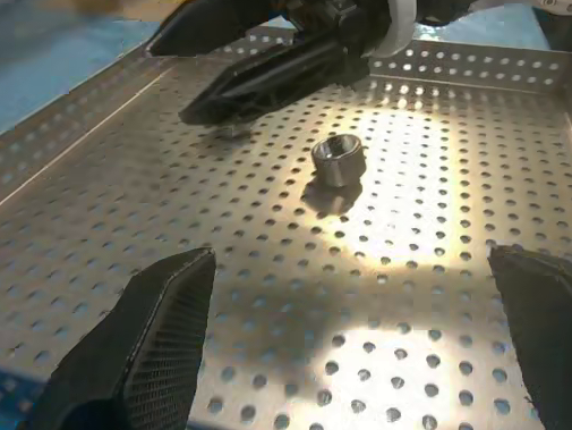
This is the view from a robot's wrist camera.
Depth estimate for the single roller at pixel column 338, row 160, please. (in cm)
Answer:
28.8 centimetres
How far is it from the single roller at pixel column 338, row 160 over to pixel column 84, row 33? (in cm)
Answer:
45.6 centimetres
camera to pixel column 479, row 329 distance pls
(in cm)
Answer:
21.2 centimetres
